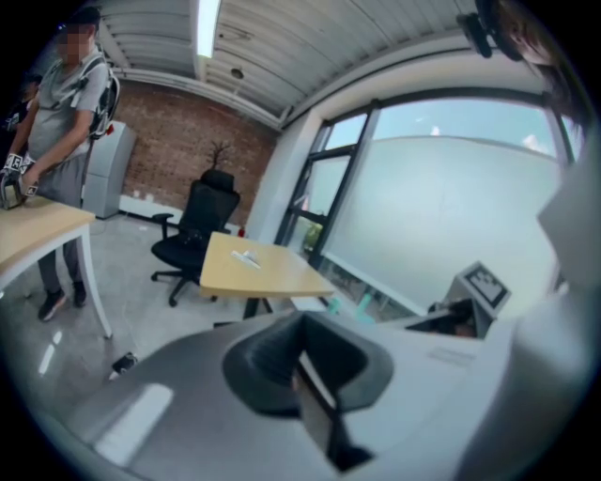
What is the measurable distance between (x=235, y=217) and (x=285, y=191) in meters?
1.468

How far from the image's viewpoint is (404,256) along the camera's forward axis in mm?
896

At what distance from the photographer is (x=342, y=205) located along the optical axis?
4.381ft

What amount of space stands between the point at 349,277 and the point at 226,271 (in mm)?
1056

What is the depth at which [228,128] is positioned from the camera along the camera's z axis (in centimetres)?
214.7

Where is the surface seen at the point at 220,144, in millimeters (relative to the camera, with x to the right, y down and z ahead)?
(-1510, -1799, 2128)

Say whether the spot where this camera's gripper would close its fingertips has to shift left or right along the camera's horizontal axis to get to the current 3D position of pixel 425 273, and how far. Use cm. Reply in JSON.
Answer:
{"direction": "right", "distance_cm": 82.7}

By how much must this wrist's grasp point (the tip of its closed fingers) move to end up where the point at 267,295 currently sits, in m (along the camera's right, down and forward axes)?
(-0.136, 0.152, 0.393)

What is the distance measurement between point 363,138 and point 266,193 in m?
1.707

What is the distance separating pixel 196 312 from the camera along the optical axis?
965 millimetres

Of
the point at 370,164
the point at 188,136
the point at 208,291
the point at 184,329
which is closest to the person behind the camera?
the point at 208,291

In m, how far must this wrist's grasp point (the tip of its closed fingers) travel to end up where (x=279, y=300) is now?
1.324

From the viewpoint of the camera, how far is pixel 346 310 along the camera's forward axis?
1.147 m

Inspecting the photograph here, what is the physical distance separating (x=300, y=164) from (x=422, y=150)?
5.182 feet

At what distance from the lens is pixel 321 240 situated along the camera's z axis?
1.387 m

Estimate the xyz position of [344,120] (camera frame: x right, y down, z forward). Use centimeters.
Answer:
(62.4, -175.0, 165.4)

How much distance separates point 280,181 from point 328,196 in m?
0.744

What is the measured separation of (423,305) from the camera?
0.719 metres

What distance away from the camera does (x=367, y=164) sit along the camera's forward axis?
4.107ft

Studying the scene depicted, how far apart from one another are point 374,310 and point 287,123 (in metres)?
3.399

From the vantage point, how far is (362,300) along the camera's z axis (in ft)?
3.561

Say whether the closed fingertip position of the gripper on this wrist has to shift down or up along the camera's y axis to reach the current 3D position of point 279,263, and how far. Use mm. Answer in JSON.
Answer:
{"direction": "down", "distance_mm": 80}

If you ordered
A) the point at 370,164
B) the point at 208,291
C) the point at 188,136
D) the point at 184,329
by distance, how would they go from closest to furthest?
the point at 208,291 → the point at 184,329 → the point at 370,164 → the point at 188,136

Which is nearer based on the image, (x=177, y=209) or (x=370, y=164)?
(x=370, y=164)

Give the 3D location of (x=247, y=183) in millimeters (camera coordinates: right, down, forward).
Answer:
(-1125, -1193, 2741)

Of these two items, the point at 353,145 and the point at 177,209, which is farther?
the point at 177,209

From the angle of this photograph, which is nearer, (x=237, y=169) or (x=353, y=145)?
(x=353, y=145)
